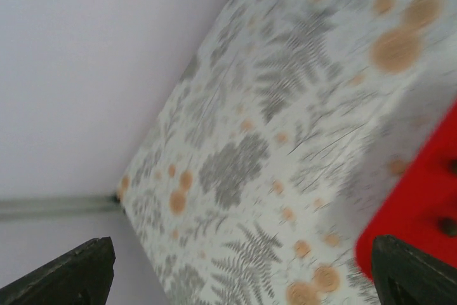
Before grasping the floral cloth at pixel <321, 82>, what lateral and vertical alignment move is needed? Answer in a sentence. The planar move that aligns the end effector with the floral cloth at pixel <321, 82> is 96 millimeters to the right and 8 millimeters up.
Camera distance of the floral cloth at pixel <321, 82>? Answer in a sentence. The camera sees the floral cloth at pixel <321, 82> at a depth of 325 millimeters.
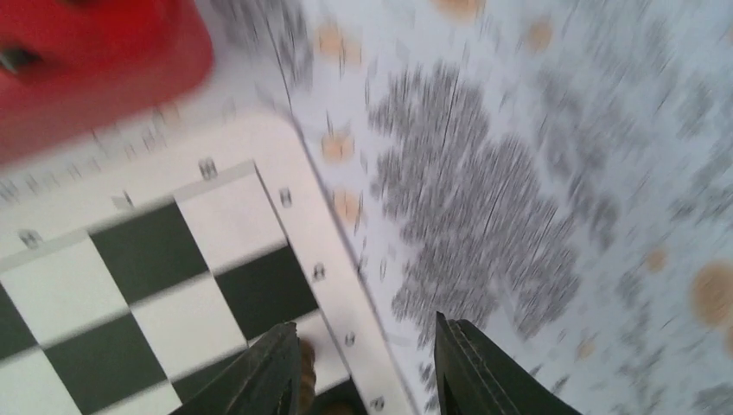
Camera distance of the board at pixel <179, 252>? Answer in a sentence. The camera sees the board at pixel <179, 252> at a depth of 161 millimeters.
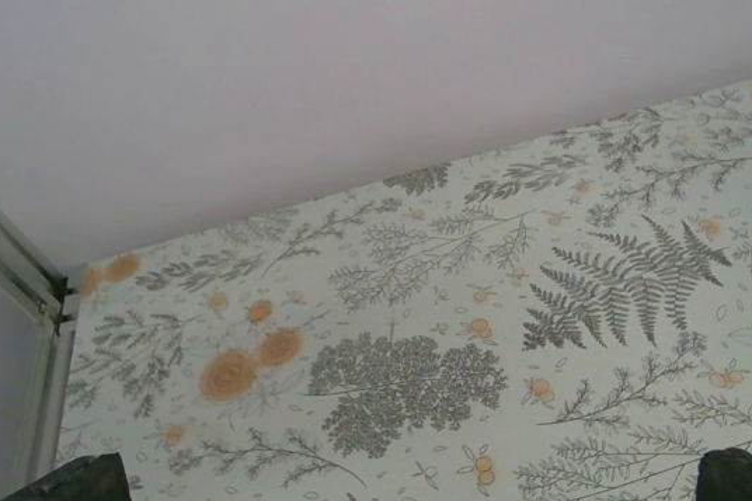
Camera distance of the floral table covering at pixel <417, 376>? Answer in a sentence. The camera sees the floral table covering at pixel <417, 376> at a depth of 398 millimeters.
